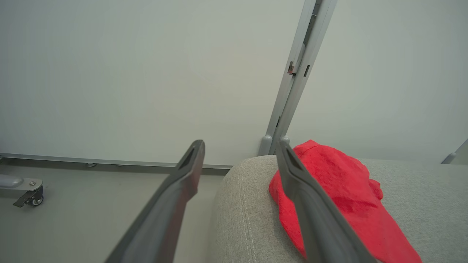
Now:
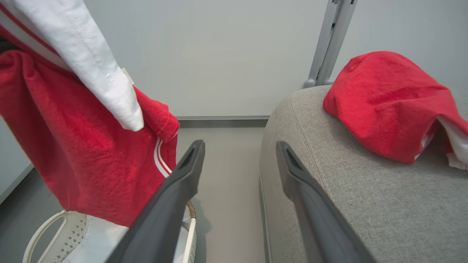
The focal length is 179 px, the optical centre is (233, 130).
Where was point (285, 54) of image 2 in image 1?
[245, 111]
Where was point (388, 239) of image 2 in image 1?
out of view
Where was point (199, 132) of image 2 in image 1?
[151, 179]
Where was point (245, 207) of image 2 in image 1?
out of view
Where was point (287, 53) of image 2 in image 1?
[247, 111]
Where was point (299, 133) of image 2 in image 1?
[243, 220]
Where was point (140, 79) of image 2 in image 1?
[87, 119]
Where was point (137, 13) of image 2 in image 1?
[91, 55]
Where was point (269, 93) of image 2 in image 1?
[228, 145]
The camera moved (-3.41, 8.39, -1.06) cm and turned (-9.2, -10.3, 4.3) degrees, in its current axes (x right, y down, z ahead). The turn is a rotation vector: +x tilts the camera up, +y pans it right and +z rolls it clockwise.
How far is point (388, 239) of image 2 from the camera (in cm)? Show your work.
In image 1: out of view, so can't triangulate
Depth ≈ 15.4 cm
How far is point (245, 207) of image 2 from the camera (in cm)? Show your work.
In image 1: out of view, so can't triangulate
Depth ≈ 52.2 cm
